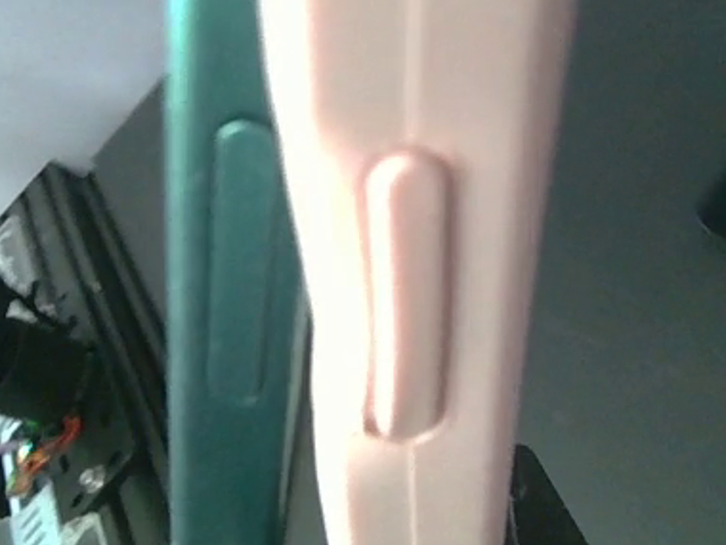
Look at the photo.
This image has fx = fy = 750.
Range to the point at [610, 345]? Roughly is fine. 319 mm.
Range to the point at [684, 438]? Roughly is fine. 284 mm.
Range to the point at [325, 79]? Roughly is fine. 40 mm.
